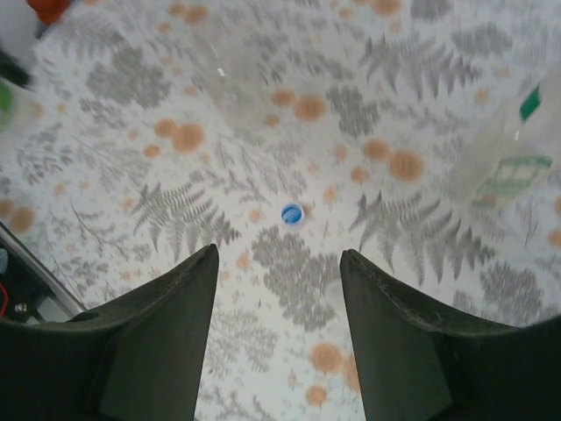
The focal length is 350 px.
**Measure the sideways offset of the green label @ 507,167 from the jaws. Tell me briefly.**
Roughly 19.1 cm right for the green label @ 507,167.

**Measure the sideways offset of the blue cap @ 292,213 from the jaws. Tell me briefly.**
Roughly 1.3 cm right for the blue cap @ 292,213.

**With 6 cm more along my pointing direction, would I still be short of the green label @ 507,167? True or false?**
true

**Distance from the jaw tips to the blue cap @ 292,213 along the approach axis? Tell me briefly.**
Roughly 17.6 cm.

